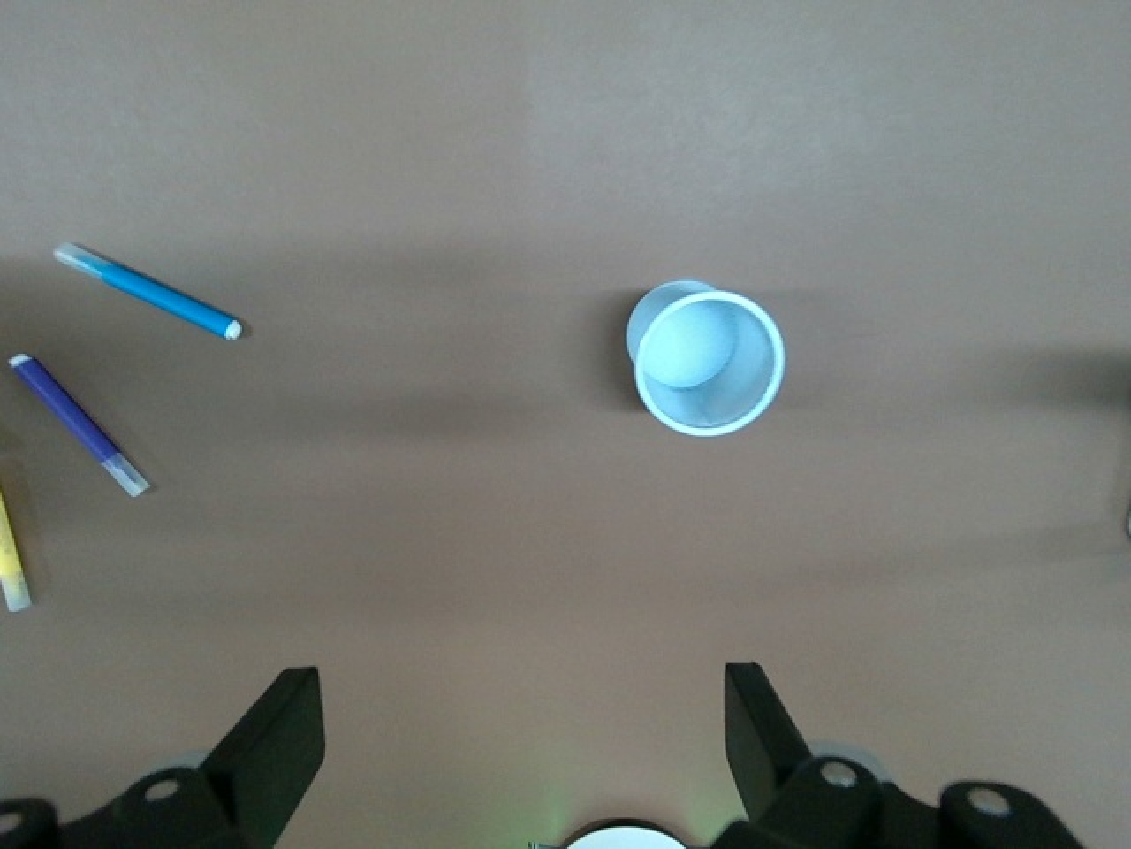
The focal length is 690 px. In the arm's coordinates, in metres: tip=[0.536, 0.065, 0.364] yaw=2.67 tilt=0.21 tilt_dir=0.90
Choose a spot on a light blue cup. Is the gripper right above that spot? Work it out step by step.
Light blue cup: pixel (704, 345)
Where the gripper would land: (569, 351)
Error right in the image ≈ 0.098 m
Error up in the image ≈ 0.005 m
Image right, in the arm's axes = (cos(yaw), sin(yaw)) = (cos(2.67), sin(2.67)) = (-0.891, 0.454)
Image up, in the arm's axes = (-sin(yaw), cos(yaw)) = (-0.454, -0.891)
Move = error right × image right + error up × image up = 0.098 × (-0.891, 0.454) + 0.005 × (-0.454, -0.891) = (-0.090, 0.040) m
New position = tip + move = (0.536, 0.065) + (-0.090, 0.040) = (0.446, 0.105) m
Length of the move = √((-0.090)² + 0.040²) = 0.098 m
Lined up (within 0.02 m)? 0.098 ≥ 0.02, so no
